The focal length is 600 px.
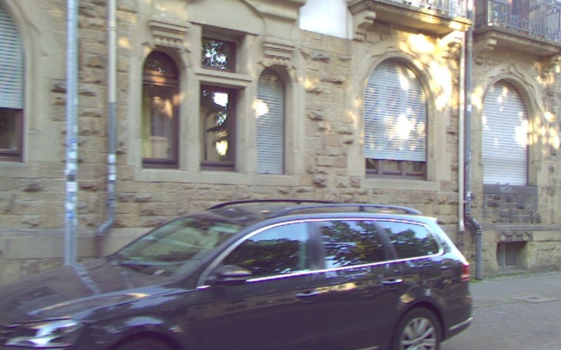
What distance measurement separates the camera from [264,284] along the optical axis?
14.7 ft

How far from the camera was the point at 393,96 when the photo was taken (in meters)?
11.3

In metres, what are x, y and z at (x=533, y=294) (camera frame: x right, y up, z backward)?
(3.88, -1.79, -9.72)

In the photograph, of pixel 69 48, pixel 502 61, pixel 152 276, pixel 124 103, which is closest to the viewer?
pixel 152 276

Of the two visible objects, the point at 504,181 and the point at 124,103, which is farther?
the point at 504,181

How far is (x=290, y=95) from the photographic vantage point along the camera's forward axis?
965cm

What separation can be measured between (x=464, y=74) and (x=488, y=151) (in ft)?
6.11

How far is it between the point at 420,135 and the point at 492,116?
7.59 feet

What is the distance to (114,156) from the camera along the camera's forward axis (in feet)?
25.5

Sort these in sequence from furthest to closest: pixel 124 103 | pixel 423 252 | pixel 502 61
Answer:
pixel 502 61 → pixel 124 103 → pixel 423 252

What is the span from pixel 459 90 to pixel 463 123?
0.61m

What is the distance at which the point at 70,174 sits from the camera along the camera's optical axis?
23.6ft

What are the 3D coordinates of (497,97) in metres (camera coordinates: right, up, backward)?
(4.51, 1.56, -13.22)

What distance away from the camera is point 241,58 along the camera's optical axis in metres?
9.13

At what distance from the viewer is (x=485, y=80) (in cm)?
1263

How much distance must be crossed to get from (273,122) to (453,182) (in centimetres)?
414

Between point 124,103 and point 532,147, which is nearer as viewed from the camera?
point 124,103

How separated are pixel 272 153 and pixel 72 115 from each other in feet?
11.1

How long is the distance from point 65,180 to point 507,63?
9615mm

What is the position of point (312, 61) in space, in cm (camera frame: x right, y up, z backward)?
(50, 175, -987)

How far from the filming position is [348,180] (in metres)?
10.3

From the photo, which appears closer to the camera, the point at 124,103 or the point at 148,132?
the point at 124,103

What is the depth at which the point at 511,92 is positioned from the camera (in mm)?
13480
